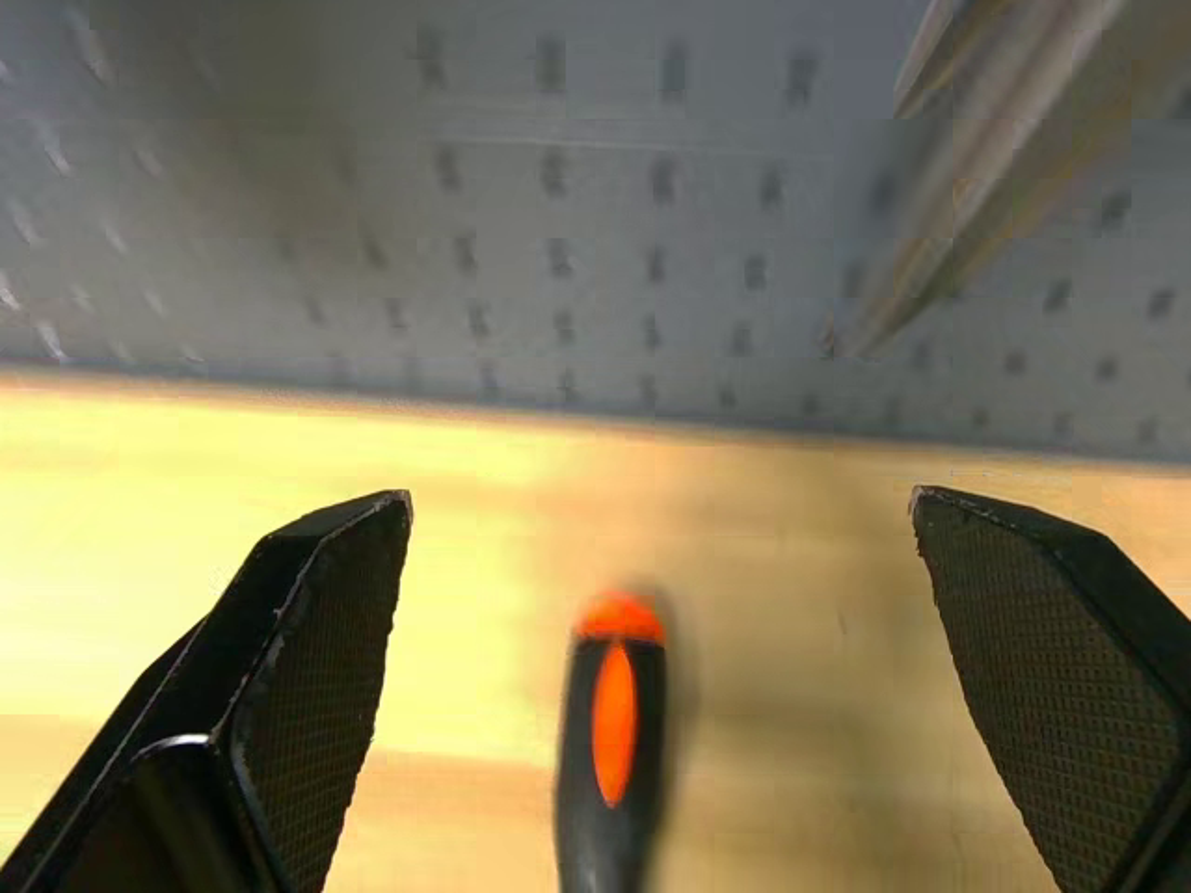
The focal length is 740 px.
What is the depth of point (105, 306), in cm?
24.1
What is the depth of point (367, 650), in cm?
8.4
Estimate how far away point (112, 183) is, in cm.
19.9
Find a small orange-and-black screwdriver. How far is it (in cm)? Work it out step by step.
Pixel: (609, 786)
Opposite edges: (560, 743), (662, 746)
Size in the image = sqrt((662 - 560)^2 + (746 - 743)^2) = 102 px
Actual size: about 2.4 cm
Distance = focal length * actual size / size in the image = 740 * 2.4 / 102 = 17.4 cm
